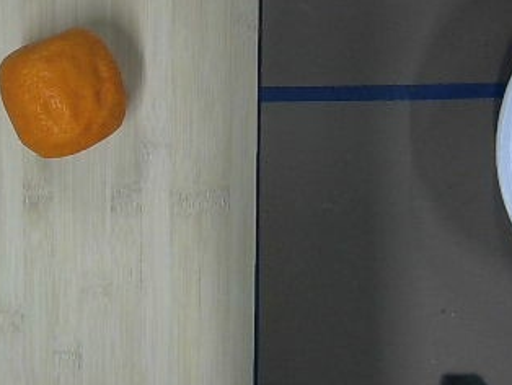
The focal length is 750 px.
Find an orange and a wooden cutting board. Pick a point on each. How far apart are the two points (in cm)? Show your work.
Orange: pixel (64, 98), depth ~ 41.9 cm
Wooden cutting board: pixel (82, 283), depth ~ 49.3 cm
Difference across the image ~ 11.8 cm
Depth difference = 49.3 - 41.9 = 7.4 cm
Total distance = sqrt(difference across the image**2 + depth difference**2) = sqrt(11.8**2 + 7.4**2) = 13.9 cm
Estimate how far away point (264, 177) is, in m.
0.488
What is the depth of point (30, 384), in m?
0.503
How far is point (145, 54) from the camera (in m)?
0.475
